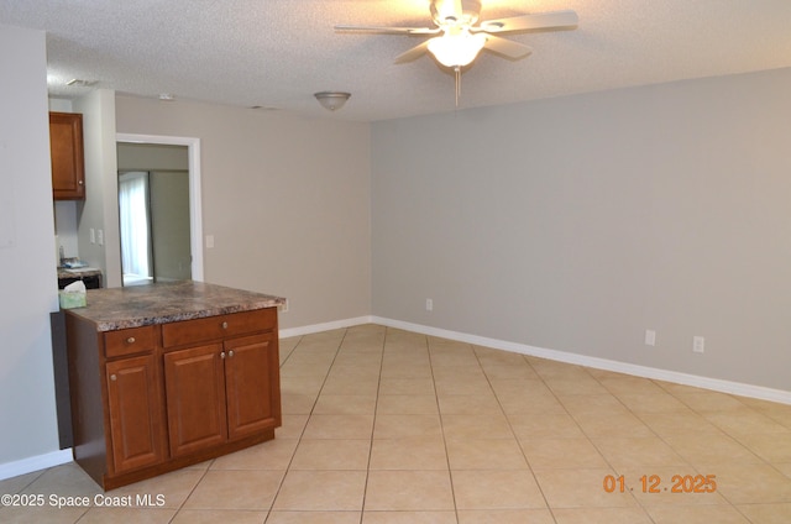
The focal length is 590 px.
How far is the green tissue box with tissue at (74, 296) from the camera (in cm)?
307.2
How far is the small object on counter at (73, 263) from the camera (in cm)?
483.2
